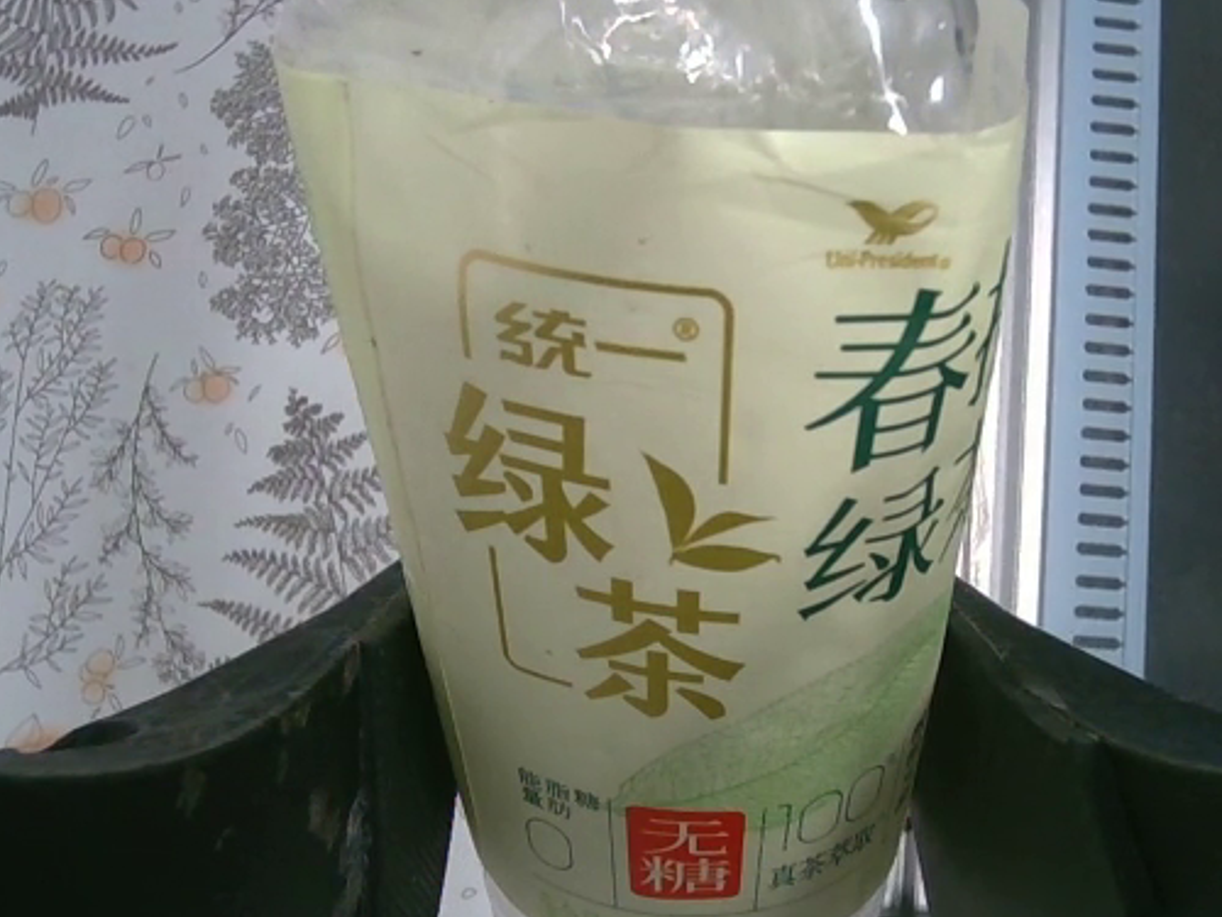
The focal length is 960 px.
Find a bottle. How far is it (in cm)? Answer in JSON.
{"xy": [656, 123], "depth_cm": 5.7}
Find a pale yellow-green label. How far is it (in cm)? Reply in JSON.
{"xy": [670, 368], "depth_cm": 6.5}
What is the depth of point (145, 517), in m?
0.34
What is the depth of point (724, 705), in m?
0.08
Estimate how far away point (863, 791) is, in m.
0.10
